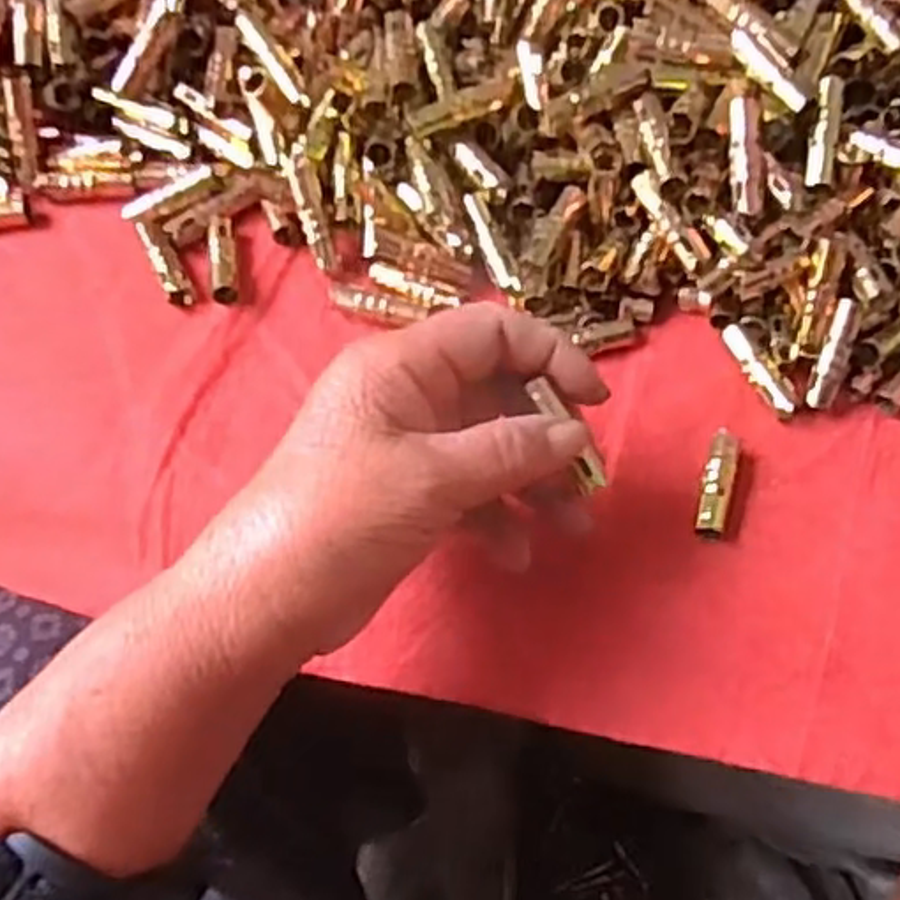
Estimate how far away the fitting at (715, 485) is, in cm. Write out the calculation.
Edges: (730, 432), (710, 540)
Real size ≈ 3.9 cm
Size in pixels = √((730 − 710)² + (540 − 432)²) = 110 px
Focal length ≈ 1030 px
Depth = focal length × real size / size in pixels = 1030 × 3.9 / 110 = 36.5 cm
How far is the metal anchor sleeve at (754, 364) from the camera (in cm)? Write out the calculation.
Edges: (725, 326), (793, 415)
Real size ≈ 4.3 cm
Size in pixels = √((793 − 725)² + (415 − 326)²) = 112 px
Depth = focal length × real size / size in pixels = 1030 × 4.3 / 112 = 39.5 cm
